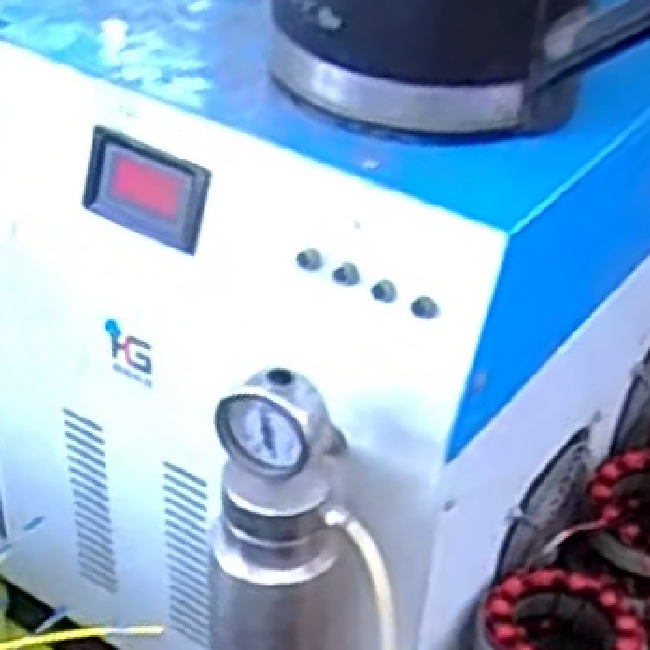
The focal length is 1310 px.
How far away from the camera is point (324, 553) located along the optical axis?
0.60m

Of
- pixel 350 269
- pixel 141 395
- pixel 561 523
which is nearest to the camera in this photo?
pixel 350 269

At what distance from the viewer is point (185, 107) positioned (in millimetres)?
613

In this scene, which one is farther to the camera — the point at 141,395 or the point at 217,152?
the point at 141,395

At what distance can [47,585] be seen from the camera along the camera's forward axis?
817 mm

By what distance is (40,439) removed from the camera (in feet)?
2.49

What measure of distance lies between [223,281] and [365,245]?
80 millimetres

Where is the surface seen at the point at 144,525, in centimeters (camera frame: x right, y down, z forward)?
(-10.3, 11.4, 73.8)

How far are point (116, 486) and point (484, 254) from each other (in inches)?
11.42

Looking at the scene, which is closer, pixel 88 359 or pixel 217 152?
pixel 217 152

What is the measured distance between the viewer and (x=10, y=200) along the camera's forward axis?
2.221ft

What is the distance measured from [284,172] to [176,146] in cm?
6.3

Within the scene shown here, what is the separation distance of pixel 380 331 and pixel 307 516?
0.09 m

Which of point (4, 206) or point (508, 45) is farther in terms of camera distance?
point (4, 206)

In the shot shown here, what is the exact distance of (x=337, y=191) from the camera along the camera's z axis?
0.57 meters

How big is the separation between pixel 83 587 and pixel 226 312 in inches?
10.53

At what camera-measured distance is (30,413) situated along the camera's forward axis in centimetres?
74.8

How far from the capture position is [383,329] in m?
0.58

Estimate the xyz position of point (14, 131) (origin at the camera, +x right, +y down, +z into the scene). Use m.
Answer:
(-0.155, -0.096, 0.663)

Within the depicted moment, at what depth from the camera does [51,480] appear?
772 mm

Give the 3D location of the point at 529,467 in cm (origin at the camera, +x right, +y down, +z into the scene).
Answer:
(10.8, 7.6, 69.4)

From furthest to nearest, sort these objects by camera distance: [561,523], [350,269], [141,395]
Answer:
[561,523], [141,395], [350,269]

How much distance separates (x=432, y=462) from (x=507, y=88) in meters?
0.17
